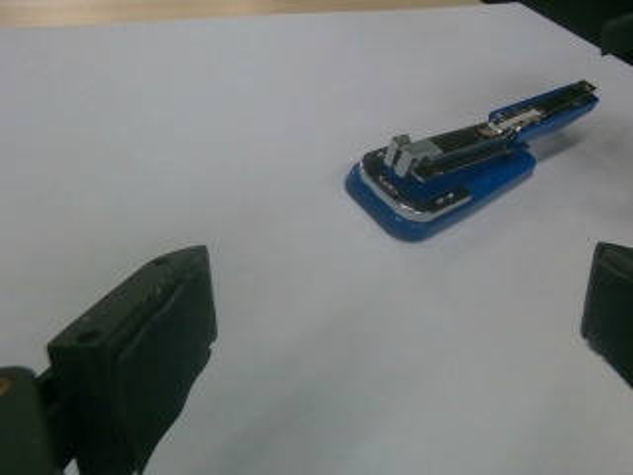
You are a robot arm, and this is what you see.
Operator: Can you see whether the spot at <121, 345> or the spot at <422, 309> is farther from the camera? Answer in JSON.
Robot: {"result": "spot at <422, 309>"}
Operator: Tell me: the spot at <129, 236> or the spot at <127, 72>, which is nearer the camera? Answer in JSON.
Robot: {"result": "spot at <129, 236>"}
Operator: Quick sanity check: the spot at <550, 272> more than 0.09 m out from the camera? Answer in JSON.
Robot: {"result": true}
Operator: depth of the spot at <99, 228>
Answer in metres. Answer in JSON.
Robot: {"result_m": 0.193}
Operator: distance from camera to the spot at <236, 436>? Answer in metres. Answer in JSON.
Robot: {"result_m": 0.145}
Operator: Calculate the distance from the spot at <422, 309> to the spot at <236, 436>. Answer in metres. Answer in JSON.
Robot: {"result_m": 0.094}
